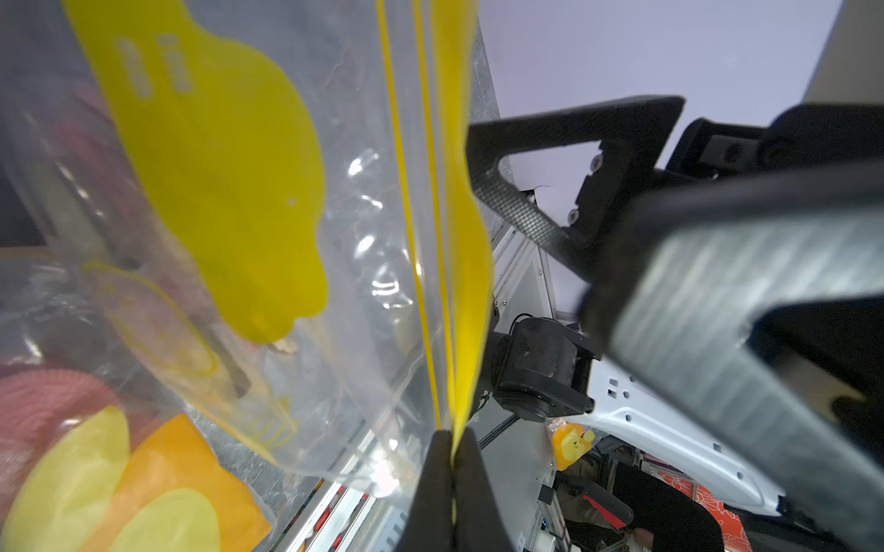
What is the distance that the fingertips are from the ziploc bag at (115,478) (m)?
0.129 m

